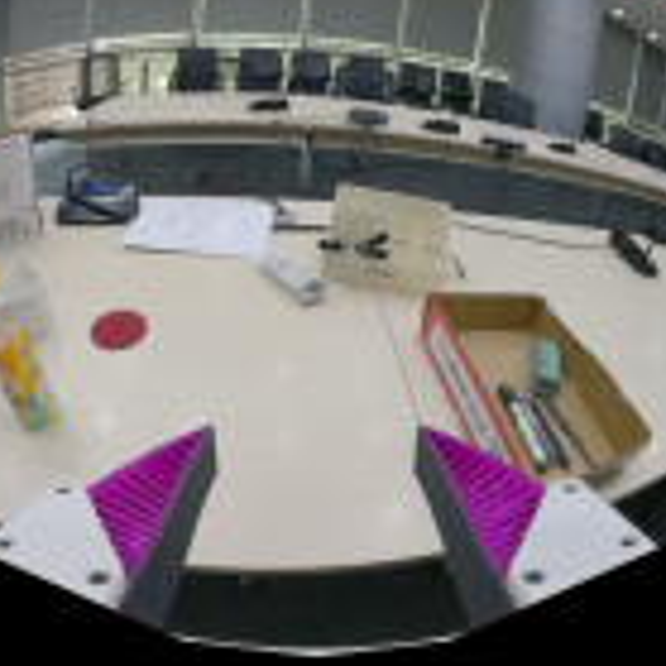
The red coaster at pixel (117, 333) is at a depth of 56 centimeters.
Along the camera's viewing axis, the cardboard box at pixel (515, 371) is 60 centimeters out.
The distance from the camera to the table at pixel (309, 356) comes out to 58 centimeters.
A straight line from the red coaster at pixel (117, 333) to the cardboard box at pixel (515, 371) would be 59 centimeters long.
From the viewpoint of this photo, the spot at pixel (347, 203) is 78 centimeters away.
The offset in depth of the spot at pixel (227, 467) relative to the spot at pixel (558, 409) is -9 centimeters.
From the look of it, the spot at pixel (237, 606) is 93 centimeters from the camera.
